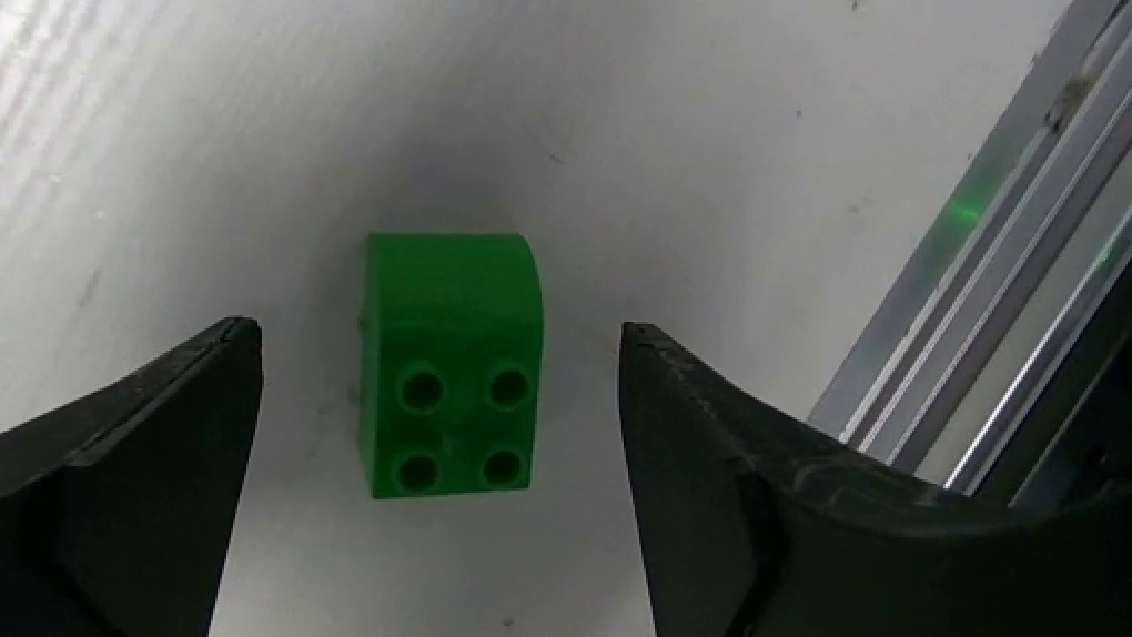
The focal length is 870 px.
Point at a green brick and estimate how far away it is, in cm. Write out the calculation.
Location: (451, 367)
Opposite edges: (451, 234), (451, 491)
Apparent size = 491 - 234 = 257 px
Actual size: about 4.9 cm
Distance from the camera = focal length * actual size / apparent size = 870 * 4.9 / 257 = 16.6 cm
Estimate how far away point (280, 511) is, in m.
0.179
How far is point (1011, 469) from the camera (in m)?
0.219
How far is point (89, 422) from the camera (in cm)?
9.6
